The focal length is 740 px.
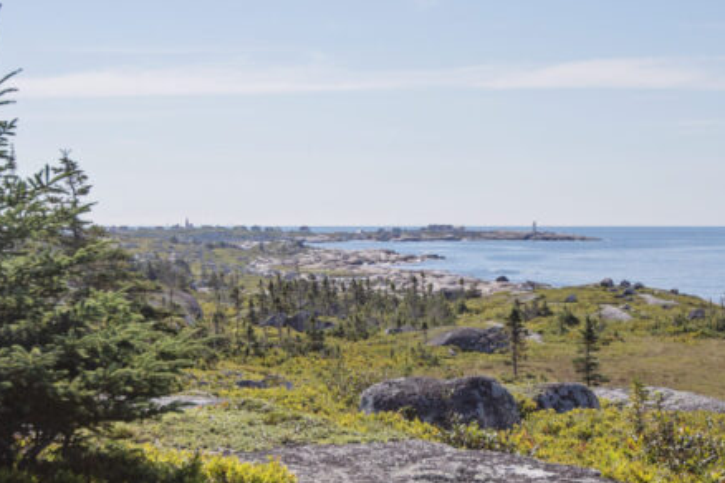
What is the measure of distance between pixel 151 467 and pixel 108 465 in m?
0.48

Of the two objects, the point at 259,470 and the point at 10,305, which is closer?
the point at 10,305

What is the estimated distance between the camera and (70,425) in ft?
27.4

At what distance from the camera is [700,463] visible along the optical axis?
16451 mm

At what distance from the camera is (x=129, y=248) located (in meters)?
13.5

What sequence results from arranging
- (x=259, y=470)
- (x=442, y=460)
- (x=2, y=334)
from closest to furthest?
(x=2, y=334) < (x=259, y=470) < (x=442, y=460)

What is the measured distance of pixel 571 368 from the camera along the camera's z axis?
44130mm

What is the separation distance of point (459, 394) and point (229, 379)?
37.7 feet

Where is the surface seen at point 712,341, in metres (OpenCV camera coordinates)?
(27.27, 7.93, 54.18)

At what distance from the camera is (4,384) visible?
7219 mm

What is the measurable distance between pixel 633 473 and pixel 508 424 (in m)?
7.61

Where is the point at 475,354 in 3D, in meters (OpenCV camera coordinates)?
(8.00, 8.01, 49.75)

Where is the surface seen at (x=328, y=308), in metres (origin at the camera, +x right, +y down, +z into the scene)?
(-3.17, 7.55, 79.10)

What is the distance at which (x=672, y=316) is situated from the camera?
68.0 m

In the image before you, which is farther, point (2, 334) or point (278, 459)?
point (278, 459)

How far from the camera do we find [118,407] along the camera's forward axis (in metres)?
8.13

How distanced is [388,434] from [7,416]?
988 cm

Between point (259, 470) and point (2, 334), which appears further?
point (259, 470)

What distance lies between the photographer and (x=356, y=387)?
3215 centimetres

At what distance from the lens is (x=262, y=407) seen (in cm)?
2068

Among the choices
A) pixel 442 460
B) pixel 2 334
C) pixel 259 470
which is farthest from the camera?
pixel 442 460

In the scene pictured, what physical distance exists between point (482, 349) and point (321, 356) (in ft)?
39.0

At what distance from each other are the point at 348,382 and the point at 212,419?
52.3 feet
